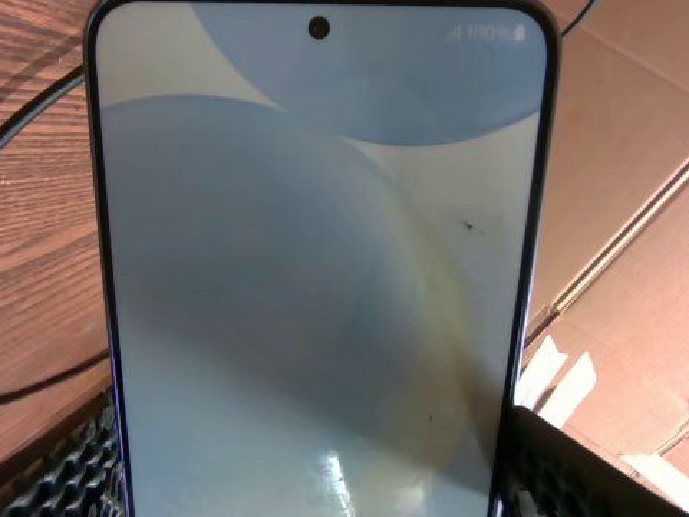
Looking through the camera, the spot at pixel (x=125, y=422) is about 3 inches away.
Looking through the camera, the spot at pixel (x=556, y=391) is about 36 inches away.
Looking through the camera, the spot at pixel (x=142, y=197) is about 3 inches away.
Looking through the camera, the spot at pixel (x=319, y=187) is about 3 inches away.
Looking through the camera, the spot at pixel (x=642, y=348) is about 33 inches away.
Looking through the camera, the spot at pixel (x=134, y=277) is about 3 inches away.
